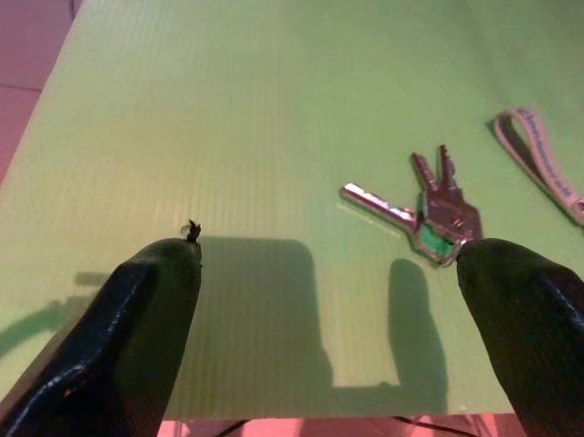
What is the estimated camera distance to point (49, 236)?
0.134m

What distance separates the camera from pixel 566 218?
7.20 inches

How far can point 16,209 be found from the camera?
0.137 m

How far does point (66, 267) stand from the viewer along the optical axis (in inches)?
5.12

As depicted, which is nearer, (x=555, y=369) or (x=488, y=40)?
(x=555, y=369)

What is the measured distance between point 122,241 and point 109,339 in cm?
8.2

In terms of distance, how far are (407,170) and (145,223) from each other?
110 millimetres

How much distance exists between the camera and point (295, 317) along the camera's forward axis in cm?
13.5

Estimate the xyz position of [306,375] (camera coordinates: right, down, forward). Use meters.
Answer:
(0.005, 0.050, 0.128)

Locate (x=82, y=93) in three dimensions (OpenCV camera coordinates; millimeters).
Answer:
(-86, -51, 165)

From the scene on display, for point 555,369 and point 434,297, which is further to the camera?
point 434,297

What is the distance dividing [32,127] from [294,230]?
4.21 inches

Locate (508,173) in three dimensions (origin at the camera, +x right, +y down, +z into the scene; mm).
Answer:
(104, -21, 189)

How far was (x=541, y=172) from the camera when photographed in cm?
18.5

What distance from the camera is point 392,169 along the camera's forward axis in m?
0.174

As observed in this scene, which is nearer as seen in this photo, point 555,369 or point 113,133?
point 555,369

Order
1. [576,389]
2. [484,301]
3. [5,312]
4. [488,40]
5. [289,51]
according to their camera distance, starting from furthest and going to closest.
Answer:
1. [488,40]
2. [289,51]
3. [5,312]
4. [484,301]
5. [576,389]

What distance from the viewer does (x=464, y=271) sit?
9.8 centimetres

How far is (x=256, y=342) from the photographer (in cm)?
12.9

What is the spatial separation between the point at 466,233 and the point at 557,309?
9.1 cm

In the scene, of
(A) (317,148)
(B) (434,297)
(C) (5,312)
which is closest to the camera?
(C) (5,312)

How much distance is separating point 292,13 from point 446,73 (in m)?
0.092

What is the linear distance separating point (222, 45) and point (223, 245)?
107 mm
